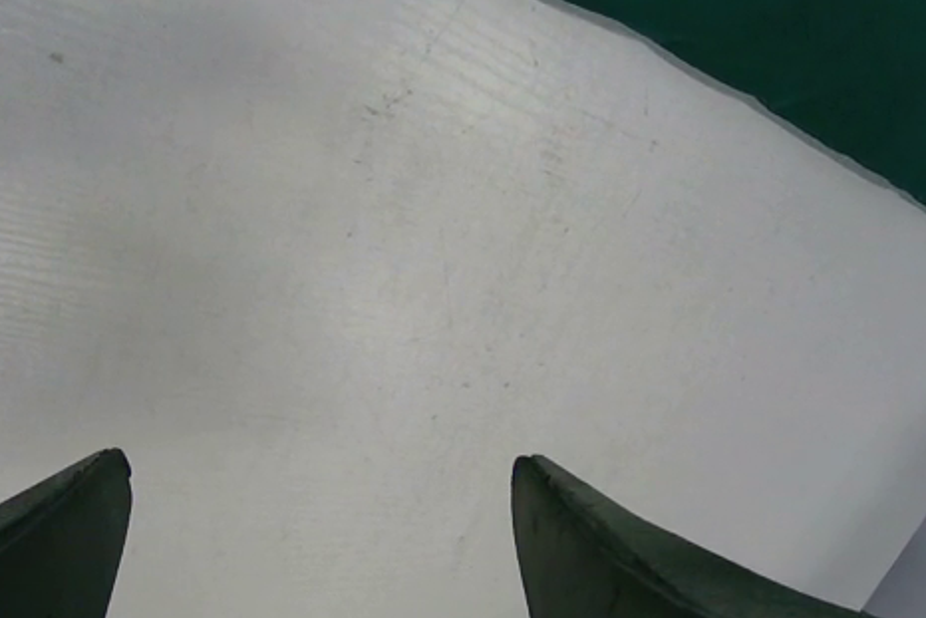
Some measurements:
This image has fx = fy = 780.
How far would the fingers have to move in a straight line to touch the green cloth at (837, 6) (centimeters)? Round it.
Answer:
roughly 28 centimeters
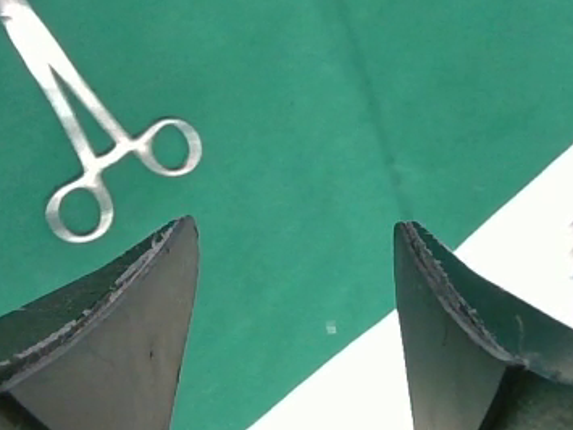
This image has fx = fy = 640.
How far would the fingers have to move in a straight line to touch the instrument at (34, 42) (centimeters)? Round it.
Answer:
roughly 15 centimeters
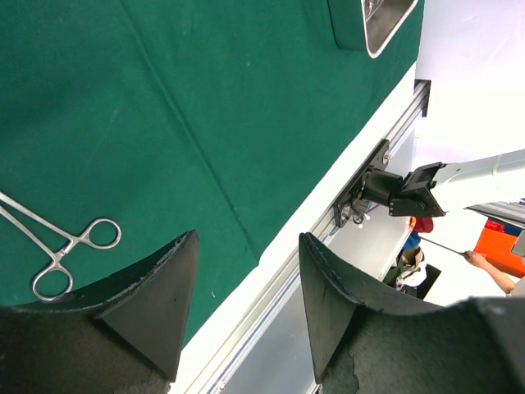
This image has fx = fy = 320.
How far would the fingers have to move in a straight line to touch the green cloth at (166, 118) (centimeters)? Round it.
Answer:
roughly 15 centimeters
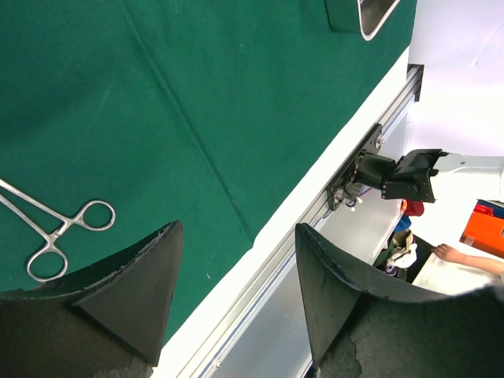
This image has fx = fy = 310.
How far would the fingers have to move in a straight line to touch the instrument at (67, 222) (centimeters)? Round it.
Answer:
roughly 14 centimeters
